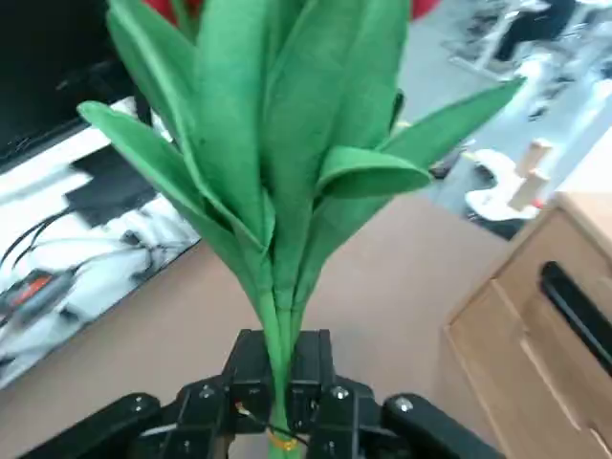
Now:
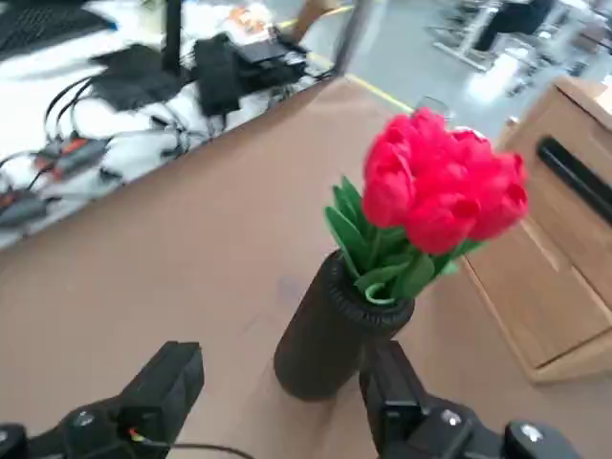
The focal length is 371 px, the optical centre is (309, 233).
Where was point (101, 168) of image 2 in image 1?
[64, 308]
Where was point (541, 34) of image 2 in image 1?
[566, 38]
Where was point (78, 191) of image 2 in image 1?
[34, 345]
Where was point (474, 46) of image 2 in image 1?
[494, 55]
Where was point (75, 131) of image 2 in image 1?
[35, 270]
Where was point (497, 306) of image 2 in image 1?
[509, 444]
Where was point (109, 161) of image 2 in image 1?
[73, 296]
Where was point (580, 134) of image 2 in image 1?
[590, 269]
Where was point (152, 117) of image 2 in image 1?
[125, 231]
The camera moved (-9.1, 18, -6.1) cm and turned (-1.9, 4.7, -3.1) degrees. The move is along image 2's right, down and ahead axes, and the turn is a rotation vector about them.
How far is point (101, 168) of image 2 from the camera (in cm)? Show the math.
Same point in image 1: (64, 308)
Lens distortion: small
Corrected for the turn = (64, 308) rotated by (1.9, -4.7, 3.1) degrees = (16, 285)
Disparity in y = 285 - 168 = 117 px
Pixels from centre = 285 - 233 = 52 px
Depth = (focal length * move down - pixels from centre * move ahead) / disparity = (371 * 18 - 52 * (-6.1)) / 117 = (6678 - (-317.2)) / 117 = 6995.2 / 117 = 59.8 cm
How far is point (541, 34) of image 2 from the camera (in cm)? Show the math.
Same point in image 1: (566, 38)
Lens distortion: small
Corrected for the turn = (566, 38) rotated by (1.9, -4.7, 3.1) degrees = (537, 46)
Disparity in y = 46 - 34 = 12 px
Pixels from centre = 46 - 233 = -187 px
Depth = (focal length * move down - pixels from centre * move ahead) / disparity = (371 * 18 - (-187) * (-6.1)) / 12 = (6678 - 1140.7) / 12 = 5537.3 / 12 = 461.4 cm
